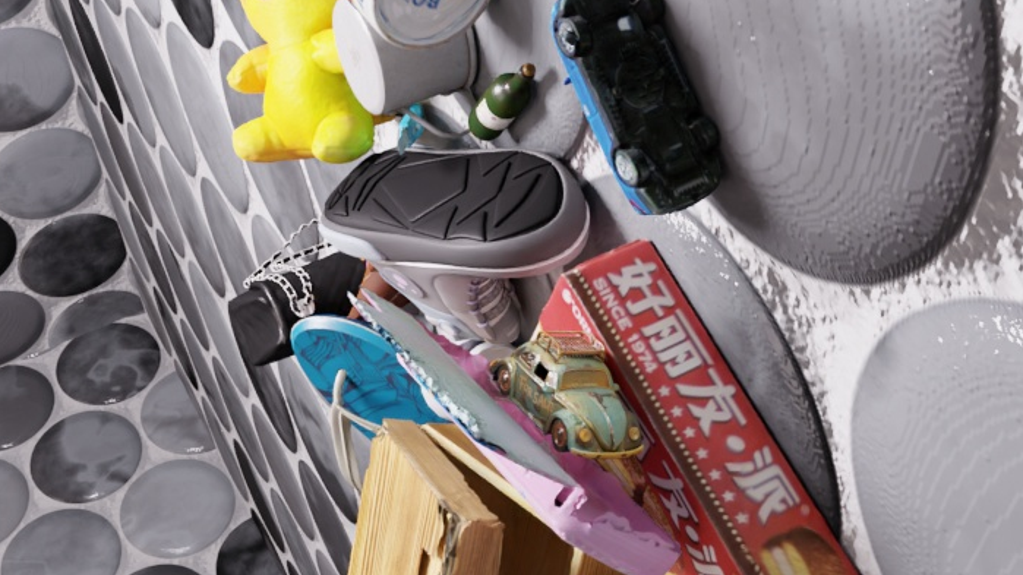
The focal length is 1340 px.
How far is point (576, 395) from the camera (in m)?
0.693
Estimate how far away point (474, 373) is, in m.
1.014
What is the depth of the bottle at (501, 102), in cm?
82.6
